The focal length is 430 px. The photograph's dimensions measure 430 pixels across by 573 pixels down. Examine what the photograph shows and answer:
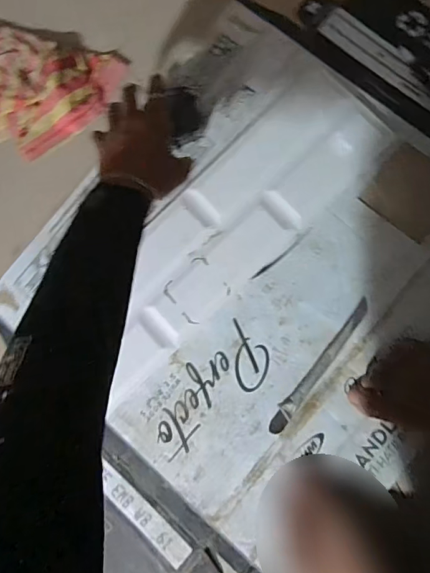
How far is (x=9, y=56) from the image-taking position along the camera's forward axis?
22.28 inches

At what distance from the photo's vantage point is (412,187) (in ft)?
1.809

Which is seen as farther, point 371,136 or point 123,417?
point 123,417

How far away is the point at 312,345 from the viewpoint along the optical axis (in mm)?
589

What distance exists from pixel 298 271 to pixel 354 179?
14.3cm

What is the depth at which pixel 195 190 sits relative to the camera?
57.2 centimetres

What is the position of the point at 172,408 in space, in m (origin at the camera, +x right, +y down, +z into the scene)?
(-0.056, 0.148, 0.614)

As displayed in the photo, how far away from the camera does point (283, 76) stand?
547mm

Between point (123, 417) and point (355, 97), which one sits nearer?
point (355, 97)

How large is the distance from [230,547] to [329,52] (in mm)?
652

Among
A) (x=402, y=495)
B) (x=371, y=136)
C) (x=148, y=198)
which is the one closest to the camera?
(x=148, y=198)

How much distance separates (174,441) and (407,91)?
1.817ft

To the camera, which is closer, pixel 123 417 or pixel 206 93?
pixel 206 93

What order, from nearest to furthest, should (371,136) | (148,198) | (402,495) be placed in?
1. (148,198)
2. (371,136)
3. (402,495)

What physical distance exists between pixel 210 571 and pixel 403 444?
284mm

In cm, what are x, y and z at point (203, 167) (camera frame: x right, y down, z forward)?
(-1.5, -16.8, 56.9)

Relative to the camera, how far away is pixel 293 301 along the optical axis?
23.08 inches

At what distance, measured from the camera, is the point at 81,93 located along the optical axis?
1.826ft

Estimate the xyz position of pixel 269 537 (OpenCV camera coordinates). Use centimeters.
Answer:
(6.6, 29.0, 60.7)

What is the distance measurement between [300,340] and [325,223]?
15.5 cm

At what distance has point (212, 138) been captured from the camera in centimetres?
56.4

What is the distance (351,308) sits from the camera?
0.581 m

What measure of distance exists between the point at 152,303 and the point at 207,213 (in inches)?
5.47
